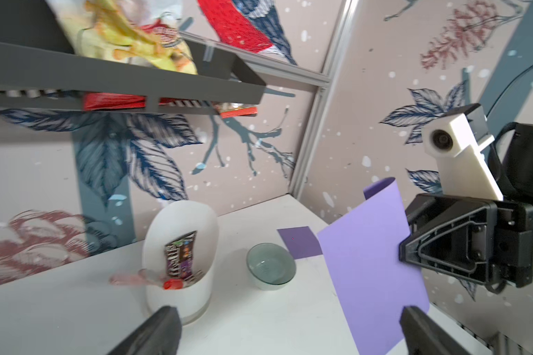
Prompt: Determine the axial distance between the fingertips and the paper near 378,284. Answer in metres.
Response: Approximately 0.066 metres.

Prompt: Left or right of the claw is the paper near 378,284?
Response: Going by the photo, right.

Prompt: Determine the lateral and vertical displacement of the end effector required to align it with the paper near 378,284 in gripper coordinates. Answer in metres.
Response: Move the gripper 0.067 metres right and 0.059 metres down.

